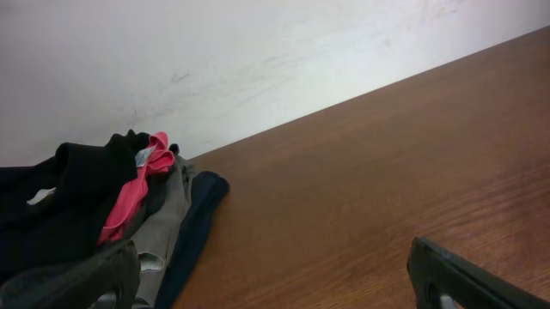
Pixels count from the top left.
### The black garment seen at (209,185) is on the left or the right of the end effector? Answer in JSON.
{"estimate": "left"}

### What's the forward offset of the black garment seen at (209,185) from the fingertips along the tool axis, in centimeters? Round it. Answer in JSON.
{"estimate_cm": 30}

